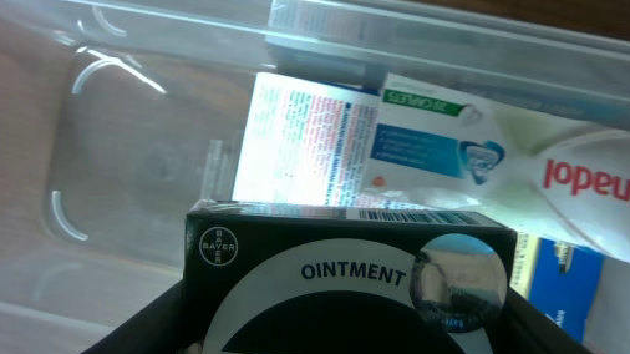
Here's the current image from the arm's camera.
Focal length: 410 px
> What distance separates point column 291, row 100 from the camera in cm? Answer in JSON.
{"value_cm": 18.4}
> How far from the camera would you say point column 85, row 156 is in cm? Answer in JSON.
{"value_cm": 22.9}
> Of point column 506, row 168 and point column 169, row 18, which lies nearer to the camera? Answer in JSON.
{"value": "point column 506, row 168"}
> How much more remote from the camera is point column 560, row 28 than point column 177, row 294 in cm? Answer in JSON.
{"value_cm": 11.7}
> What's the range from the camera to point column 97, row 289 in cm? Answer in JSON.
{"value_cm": 23.1}
